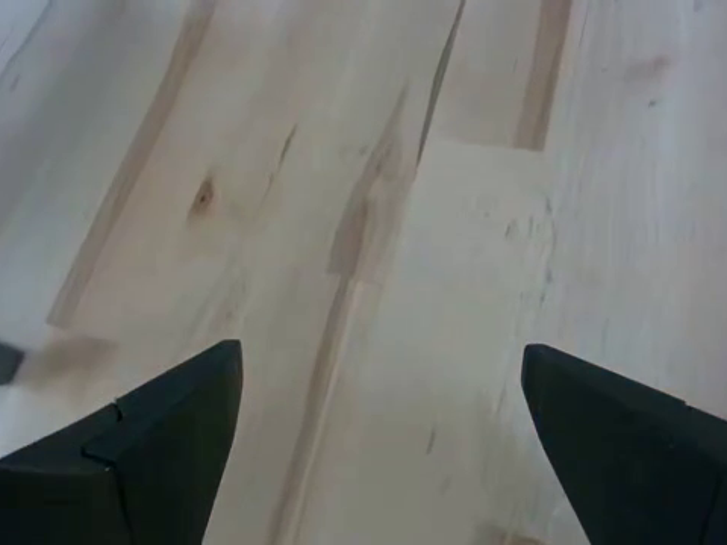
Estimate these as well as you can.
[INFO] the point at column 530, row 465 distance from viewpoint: 14.6 cm
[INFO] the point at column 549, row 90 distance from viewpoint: 19.0 cm
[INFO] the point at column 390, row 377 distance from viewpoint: 16.1 cm
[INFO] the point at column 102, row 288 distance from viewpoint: 19.1 cm
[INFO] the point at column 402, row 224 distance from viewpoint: 18.0 cm
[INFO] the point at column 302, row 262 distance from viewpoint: 18.1 cm
